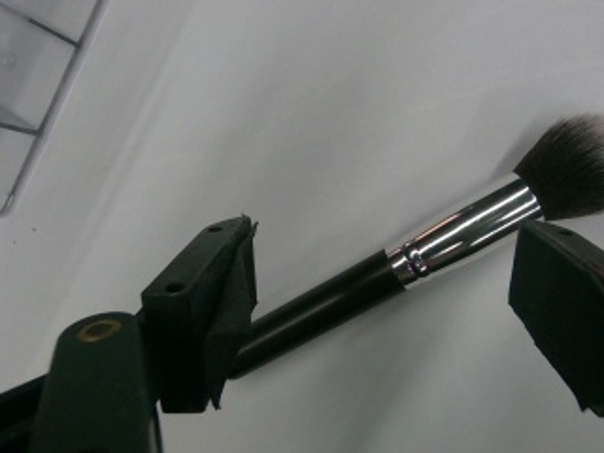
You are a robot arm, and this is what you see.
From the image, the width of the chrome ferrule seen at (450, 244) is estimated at 1.6 centimeters.
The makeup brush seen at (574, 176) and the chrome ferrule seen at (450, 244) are 4.6 centimeters apart.
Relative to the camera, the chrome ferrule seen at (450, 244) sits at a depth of 13.6 centimeters.
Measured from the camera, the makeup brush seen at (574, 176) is 13.3 centimeters away.
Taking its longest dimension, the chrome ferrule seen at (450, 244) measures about 5.2 centimeters.
